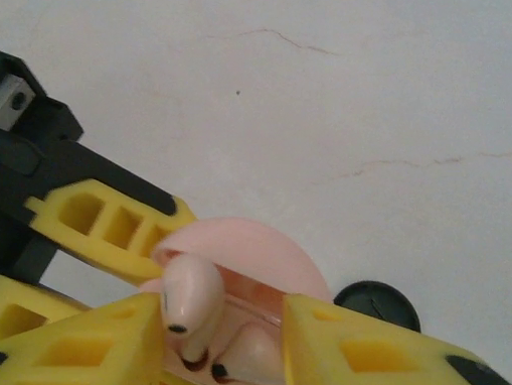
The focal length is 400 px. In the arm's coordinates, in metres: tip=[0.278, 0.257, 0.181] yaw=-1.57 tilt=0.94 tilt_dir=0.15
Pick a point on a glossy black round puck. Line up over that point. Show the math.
Glossy black round puck: at (373, 298)
Where the gripper would land: (223, 312)
Offset right in the picture ≈ 0.058 m
Offset up in the picture ≈ 0.023 m
Picture right, in the arm's axes = (cos(yaw), sin(yaw)) = (cos(-1.57), sin(-1.57)) = (0.001, -1.000)
Picture up, in the arm's axes = (-sin(yaw), cos(yaw)) = (1.000, 0.001)
Move = offset right × picture right + offset up × picture up = 0.058 × (0.001, -1.000) + 0.023 × (1.000, 0.001) = (0.023, -0.058) m
Target = tip + move = (0.278, 0.257) + (0.023, -0.058) = (0.301, 0.199) m
Distance to move = √(0.023² + (-0.058)²) = 0.062 m
Lined up already (within 0.02 m)? 0.062 ≥ 0.02, so no
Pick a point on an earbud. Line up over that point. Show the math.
Earbud: at (252, 359)
Where the gripper would land: (223, 312)
Offset right in the picture ≈ 0.007 m
Offset up in the picture ≈ -0.010 m
Picture right, in the arm's axes = (cos(yaw), sin(yaw)) = (cos(-1.57), sin(-1.57)) = (0.001, -1.000)
Picture up, in the arm's axes = (-sin(yaw), cos(yaw)) = (1.000, 0.001)
Move = offset right × picture right + offset up × picture up = 0.007 × (0.001, -1.000) + (-0.010) × (1.000, 0.001) = (-0.010, -0.007) m
Target = tip + move = (0.278, 0.257) + (-0.010, -0.007) = (0.268, 0.250) m
Distance to move = √((-0.010)² + (-0.007)²) = 0.012 m
Lined up already (within 0.02 m)? 0.012 < 0.02, so yes
